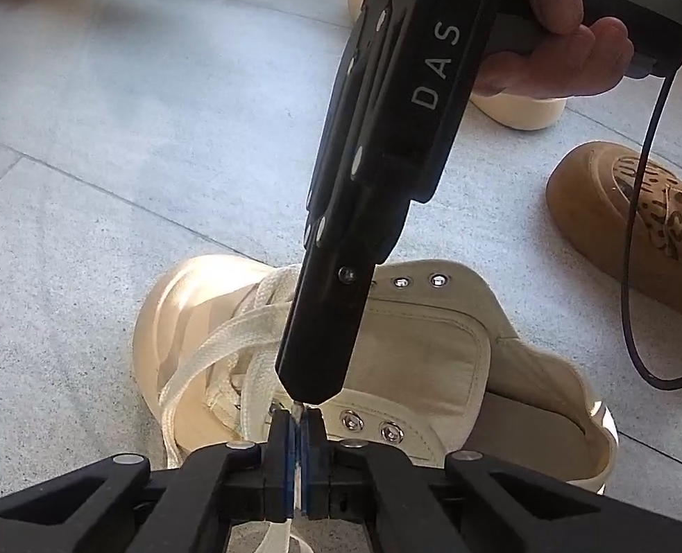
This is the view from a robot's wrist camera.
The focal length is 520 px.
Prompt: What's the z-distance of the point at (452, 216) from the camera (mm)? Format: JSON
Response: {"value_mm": 362}

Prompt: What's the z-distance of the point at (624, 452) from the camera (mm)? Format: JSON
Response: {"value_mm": 272}

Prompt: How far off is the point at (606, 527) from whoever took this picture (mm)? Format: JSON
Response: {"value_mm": 64}

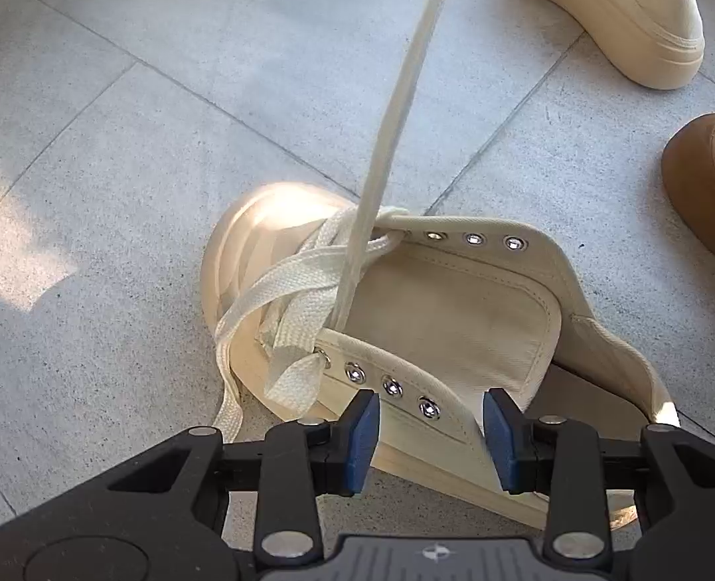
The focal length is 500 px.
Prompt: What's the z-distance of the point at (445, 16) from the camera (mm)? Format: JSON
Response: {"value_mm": 363}

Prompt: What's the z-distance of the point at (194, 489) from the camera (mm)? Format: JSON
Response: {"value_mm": 84}

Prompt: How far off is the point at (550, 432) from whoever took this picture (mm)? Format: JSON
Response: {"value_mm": 107}

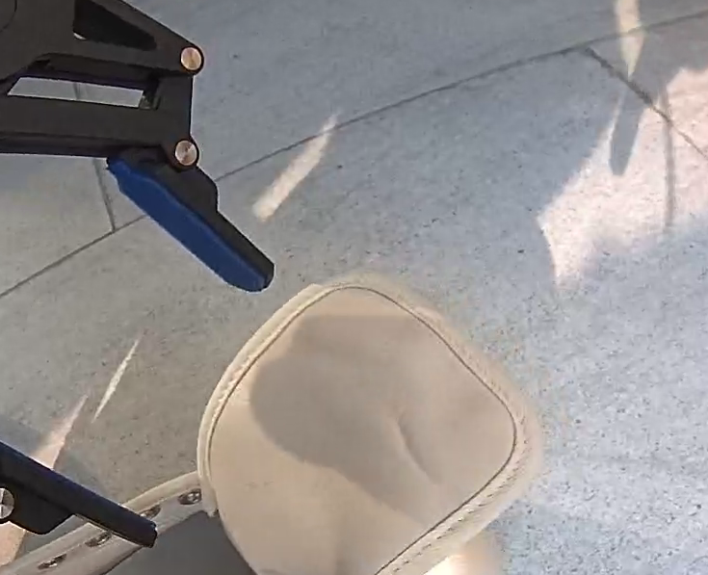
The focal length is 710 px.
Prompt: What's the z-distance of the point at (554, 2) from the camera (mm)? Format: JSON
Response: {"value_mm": 462}

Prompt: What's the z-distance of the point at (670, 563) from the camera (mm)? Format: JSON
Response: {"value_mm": 241}

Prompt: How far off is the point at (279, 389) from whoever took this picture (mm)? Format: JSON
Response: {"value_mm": 191}

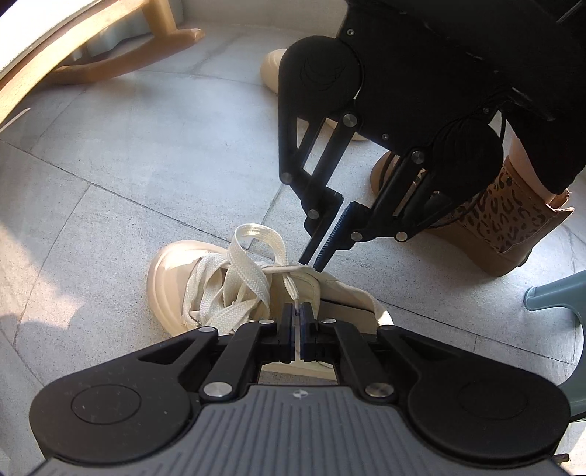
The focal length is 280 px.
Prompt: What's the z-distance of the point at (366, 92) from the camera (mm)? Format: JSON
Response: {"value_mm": 115}

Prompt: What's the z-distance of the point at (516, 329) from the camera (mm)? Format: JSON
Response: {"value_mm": 288}

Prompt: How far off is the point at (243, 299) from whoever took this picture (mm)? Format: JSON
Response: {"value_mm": 206}

